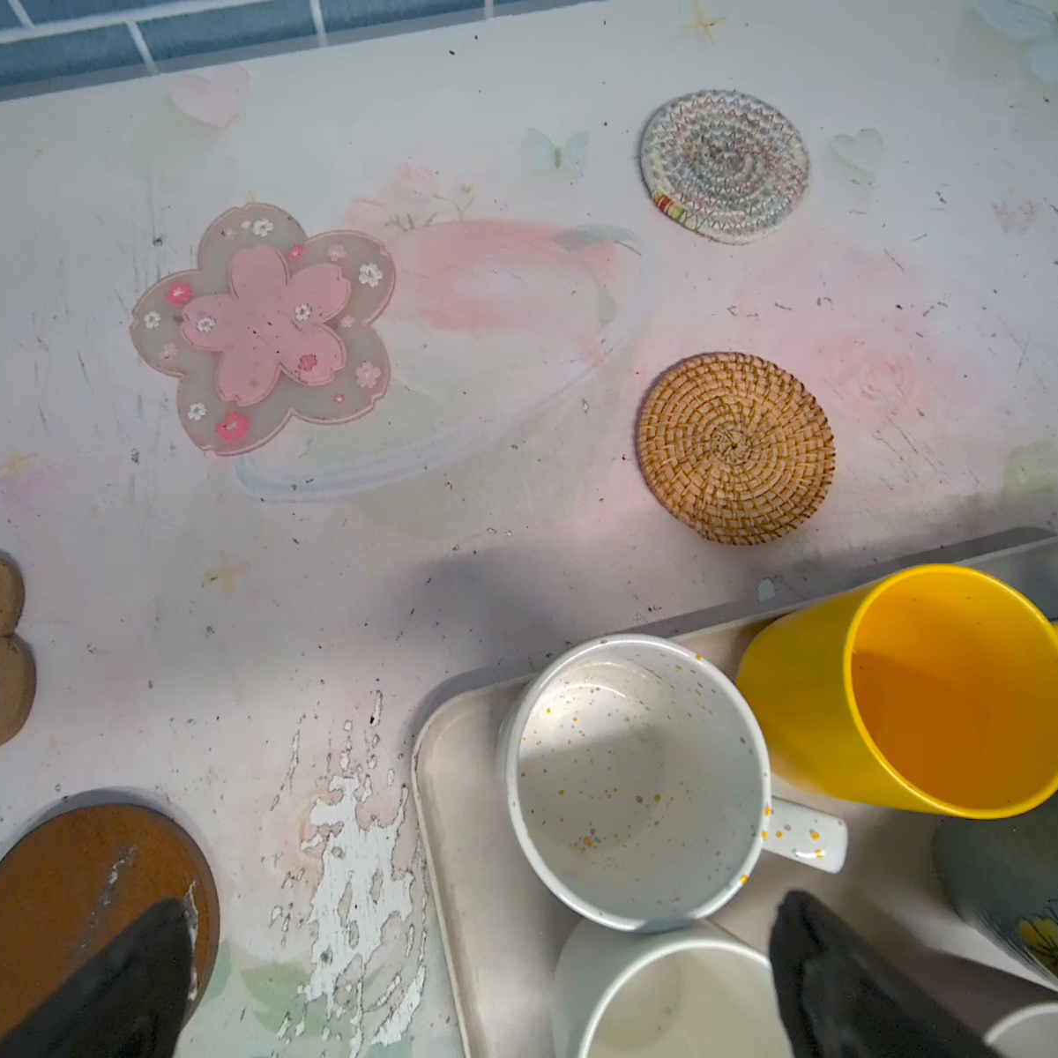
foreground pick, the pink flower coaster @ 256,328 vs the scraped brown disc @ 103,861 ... The scraped brown disc.
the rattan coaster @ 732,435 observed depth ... 13.0 in.
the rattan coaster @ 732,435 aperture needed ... 4.2 in.
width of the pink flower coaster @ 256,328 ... 5.9 in.
